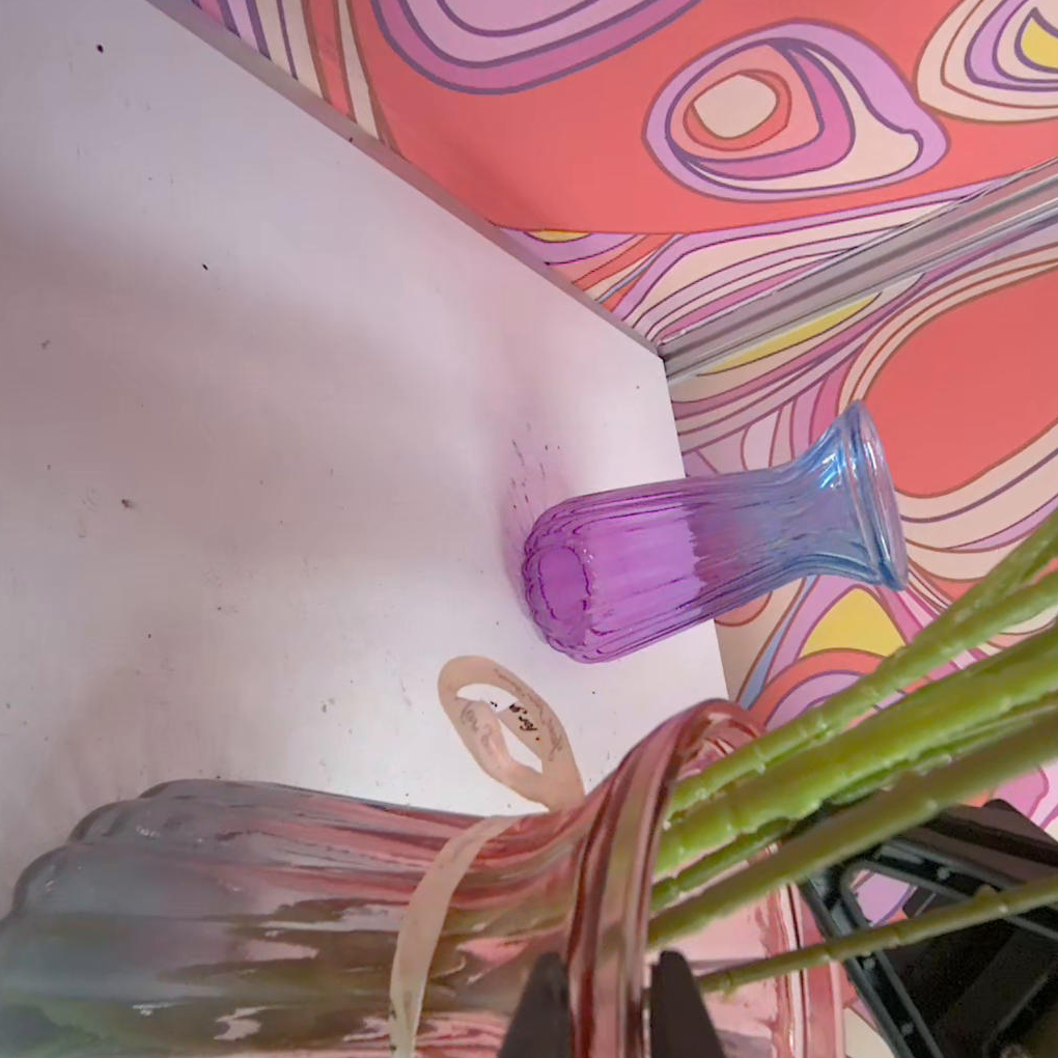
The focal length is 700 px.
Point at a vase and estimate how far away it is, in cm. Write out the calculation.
Position in the image: (650, 557)
Edges: (523, 582), (893, 492)
Size in the image = sqrt((893 - 523)^2 + (582 - 492)^2) = 381 px
True size ≈ 22.9 cm
Depth = focal length * true size / size in the image = 700 * 22.9 / 381 = 42.1 cm
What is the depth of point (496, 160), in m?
0.491
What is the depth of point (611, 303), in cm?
69.9
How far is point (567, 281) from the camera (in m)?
0.633
